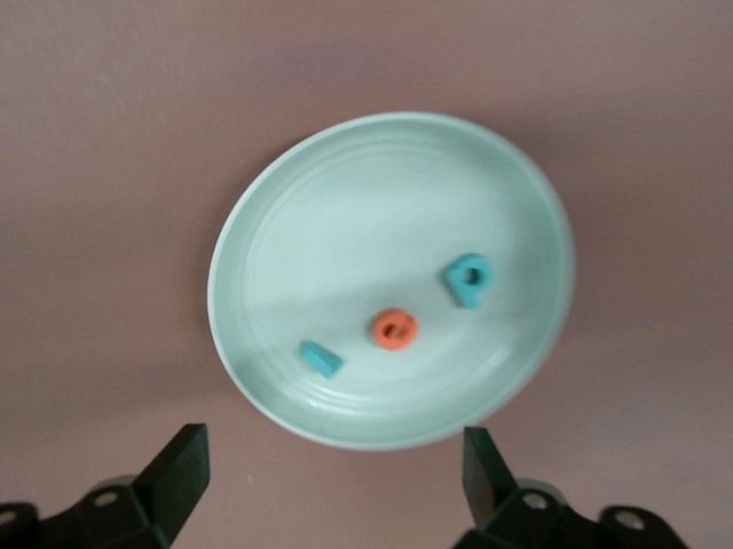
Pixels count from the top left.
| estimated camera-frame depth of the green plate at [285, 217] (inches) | 9.2 |
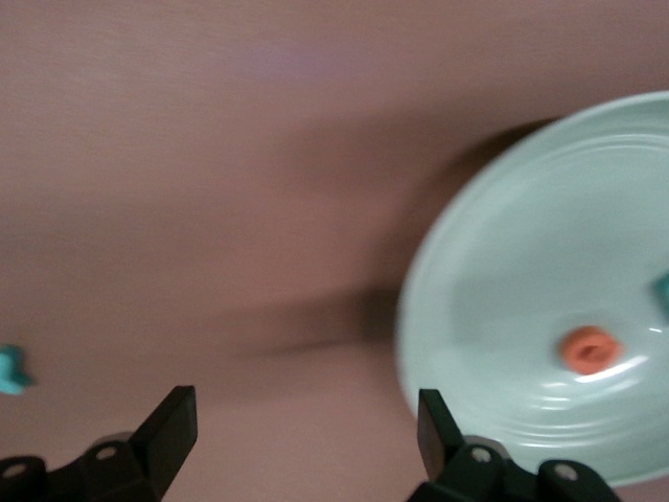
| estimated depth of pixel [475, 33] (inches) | 6.3 |
